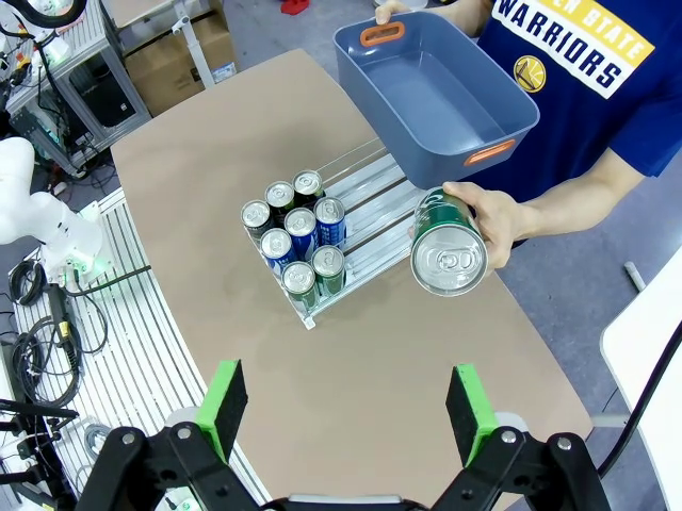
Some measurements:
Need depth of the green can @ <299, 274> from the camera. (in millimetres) 590 mm
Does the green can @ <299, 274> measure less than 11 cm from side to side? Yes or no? yes
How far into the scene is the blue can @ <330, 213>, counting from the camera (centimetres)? 62.8 cm
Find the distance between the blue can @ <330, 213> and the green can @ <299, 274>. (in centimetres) 11.6 cm
